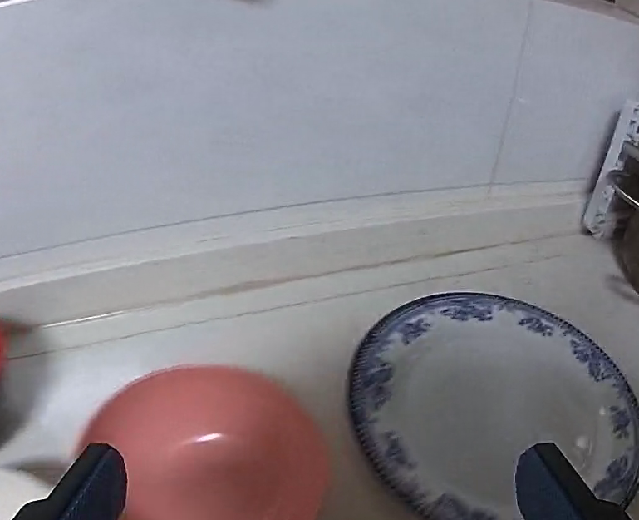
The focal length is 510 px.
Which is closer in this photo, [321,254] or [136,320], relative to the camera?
[136,320]

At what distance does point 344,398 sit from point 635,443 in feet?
0.656

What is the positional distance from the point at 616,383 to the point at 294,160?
28.3cm

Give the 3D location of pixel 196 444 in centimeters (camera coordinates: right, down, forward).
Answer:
(-6.7, 9.9, 25.9)

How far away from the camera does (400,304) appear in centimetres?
38.9

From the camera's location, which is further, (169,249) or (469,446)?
(169,249)

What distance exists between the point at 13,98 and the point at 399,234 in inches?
11.98

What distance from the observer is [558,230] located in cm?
48.1

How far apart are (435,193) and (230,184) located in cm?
17.3

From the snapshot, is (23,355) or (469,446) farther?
(23,355)

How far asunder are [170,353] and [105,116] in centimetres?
16.3

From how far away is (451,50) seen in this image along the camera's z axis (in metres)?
0.342

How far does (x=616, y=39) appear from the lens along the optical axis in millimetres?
377

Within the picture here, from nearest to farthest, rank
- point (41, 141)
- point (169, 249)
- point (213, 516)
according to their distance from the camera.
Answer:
point (213, 516) < point (41, 141) < point (169, 249)

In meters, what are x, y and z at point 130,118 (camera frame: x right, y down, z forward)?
(-0.118, -0.091, 0.299)

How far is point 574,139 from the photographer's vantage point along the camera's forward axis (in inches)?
17.12

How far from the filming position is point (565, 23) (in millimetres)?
353

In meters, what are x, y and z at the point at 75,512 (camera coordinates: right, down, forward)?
(-0.045, 0.045, 0.077)

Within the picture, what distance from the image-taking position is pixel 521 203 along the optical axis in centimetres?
44.8

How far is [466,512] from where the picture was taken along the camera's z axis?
0.244m

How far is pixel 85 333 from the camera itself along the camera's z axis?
34.4 cm

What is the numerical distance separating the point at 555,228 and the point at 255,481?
1.268 ft

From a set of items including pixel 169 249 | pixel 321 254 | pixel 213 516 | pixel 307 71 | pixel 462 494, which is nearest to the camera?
pixel 213 516
